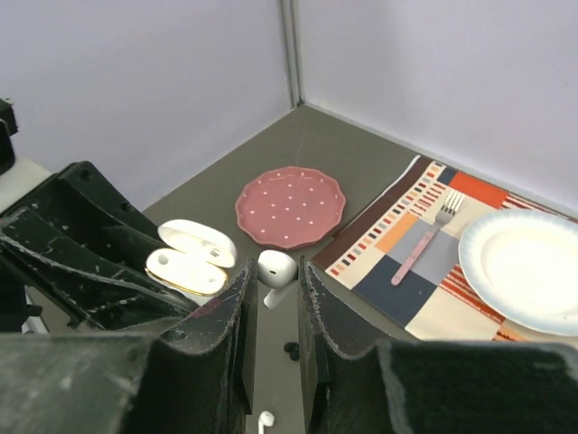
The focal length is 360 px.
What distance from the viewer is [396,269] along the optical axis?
54.6 cm

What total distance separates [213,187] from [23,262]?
51.4 centimetres

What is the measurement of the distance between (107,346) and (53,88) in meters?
0.653

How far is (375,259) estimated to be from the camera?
0.564 m

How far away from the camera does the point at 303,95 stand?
36.16 inches

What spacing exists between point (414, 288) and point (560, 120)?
346mm

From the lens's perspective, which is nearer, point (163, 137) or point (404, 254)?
point (404, 254)

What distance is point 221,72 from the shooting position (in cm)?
74.3

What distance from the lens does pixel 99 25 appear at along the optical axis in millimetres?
546

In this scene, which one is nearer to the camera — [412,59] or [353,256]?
[353,256]

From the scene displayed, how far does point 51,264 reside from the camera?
202 mm

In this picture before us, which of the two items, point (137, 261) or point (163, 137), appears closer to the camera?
point (137, 261)

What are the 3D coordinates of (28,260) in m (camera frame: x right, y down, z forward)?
(-0.152, 0.024, 0.205)

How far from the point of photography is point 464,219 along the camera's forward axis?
592mm

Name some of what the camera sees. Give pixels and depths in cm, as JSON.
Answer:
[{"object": "white earbud", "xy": [275, 269], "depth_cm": 14.1}]

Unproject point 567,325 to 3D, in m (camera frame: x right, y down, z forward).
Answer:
(0.341, 0.128, 0.427)

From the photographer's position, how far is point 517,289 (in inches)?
19.13

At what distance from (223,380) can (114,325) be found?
0.229 m
